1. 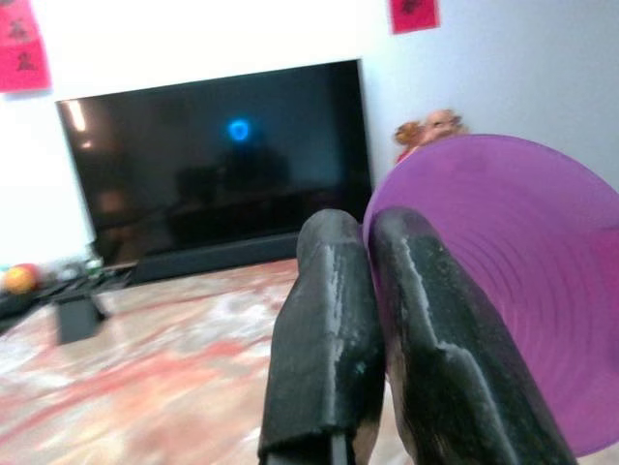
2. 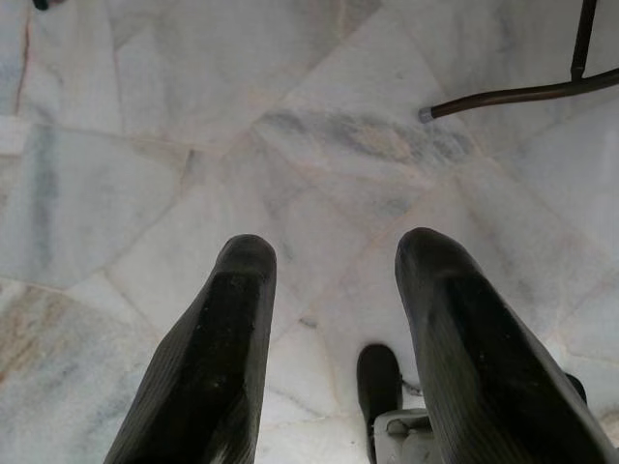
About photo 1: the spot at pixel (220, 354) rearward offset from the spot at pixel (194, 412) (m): 0.109
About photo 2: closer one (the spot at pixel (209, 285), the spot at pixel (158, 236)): spot at pixel (209, 285)
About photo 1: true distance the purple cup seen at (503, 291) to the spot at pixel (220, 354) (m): 0.455
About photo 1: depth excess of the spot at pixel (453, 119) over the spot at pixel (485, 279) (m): 1.212
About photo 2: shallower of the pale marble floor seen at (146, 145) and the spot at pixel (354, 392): spot at pixel (354, 392)
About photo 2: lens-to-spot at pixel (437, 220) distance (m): 0.675
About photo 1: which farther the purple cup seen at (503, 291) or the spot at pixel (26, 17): spot at pixel (26, 17)
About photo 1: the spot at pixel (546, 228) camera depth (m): 0.115
